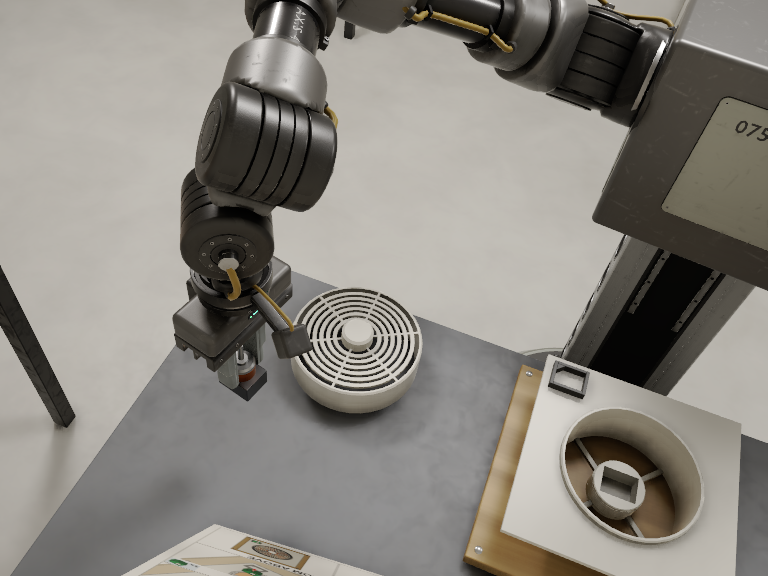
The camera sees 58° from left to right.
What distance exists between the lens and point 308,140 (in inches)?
18.99

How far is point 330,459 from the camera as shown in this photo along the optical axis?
0.823 meters

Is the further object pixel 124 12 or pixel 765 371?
pixel 124 12

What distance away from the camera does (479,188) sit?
235.0 cm

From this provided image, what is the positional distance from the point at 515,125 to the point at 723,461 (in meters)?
1.981

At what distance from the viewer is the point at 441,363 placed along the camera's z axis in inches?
36.39

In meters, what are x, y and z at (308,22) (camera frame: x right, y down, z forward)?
(-0.060, -0.210, 0.549)

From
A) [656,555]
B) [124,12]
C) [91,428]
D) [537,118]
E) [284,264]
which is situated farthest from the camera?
[124,12]

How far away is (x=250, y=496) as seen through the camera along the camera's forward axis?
785 millimetres

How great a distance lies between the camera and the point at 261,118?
1.520 ft

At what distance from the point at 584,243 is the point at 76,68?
1.921 meters

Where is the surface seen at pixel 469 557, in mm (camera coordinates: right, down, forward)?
(92, 291, 748)

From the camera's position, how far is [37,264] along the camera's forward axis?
1962 mm

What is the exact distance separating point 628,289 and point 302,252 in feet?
3.621

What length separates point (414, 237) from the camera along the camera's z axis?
7.136 feet

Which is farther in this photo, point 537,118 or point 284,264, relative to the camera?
point 537,118

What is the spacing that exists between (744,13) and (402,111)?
1876mm

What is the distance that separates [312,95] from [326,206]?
1.731 meters

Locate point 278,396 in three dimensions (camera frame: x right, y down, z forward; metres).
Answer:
(-0.132, 0.136, 0.869)

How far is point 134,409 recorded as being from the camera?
83.8cm

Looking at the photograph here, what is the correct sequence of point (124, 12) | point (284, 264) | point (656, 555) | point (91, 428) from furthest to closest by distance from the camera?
point (124, 12) → point (91, 428) → point (656, 555) → point (284, 264)

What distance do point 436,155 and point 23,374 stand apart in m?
1.462

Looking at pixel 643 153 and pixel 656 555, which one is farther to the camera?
pixel 643 153
